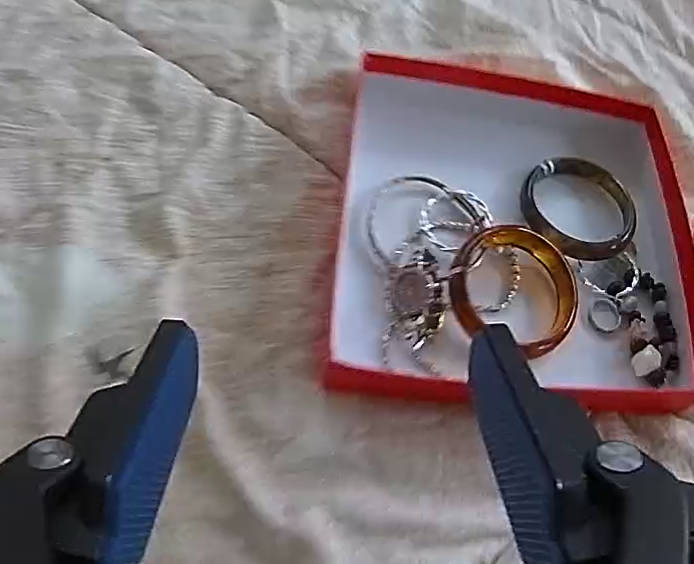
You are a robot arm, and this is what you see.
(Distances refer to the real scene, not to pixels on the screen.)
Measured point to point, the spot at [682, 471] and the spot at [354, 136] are 10.4 inches apart.
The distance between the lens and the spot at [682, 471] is 11.3 inches.
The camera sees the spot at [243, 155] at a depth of 14.0 inches.
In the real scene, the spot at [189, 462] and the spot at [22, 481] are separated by 8.0 inches, point to point.
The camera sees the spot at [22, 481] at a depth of 3.0 inches.
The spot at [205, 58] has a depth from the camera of 15.4 inches.
